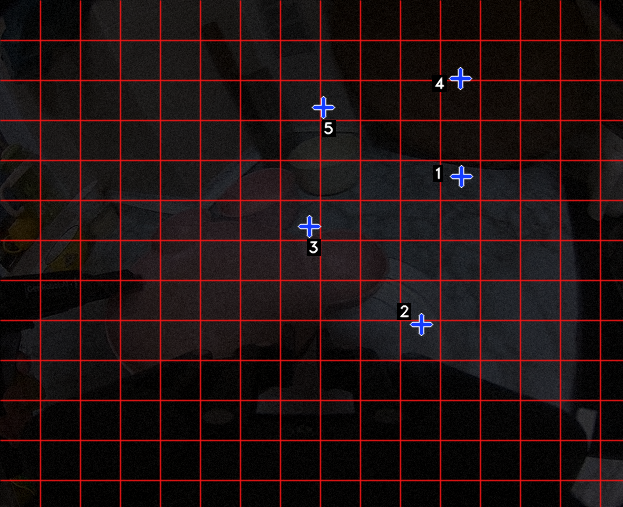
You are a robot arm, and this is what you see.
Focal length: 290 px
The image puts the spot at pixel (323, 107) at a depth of 44.6 cm.
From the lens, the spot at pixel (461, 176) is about 38.3 cm away.
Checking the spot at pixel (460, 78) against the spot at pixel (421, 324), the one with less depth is the spot at pixel (421, 324).
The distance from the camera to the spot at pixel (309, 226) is 39.8 cm.
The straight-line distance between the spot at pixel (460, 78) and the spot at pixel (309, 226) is 30.3 cm.
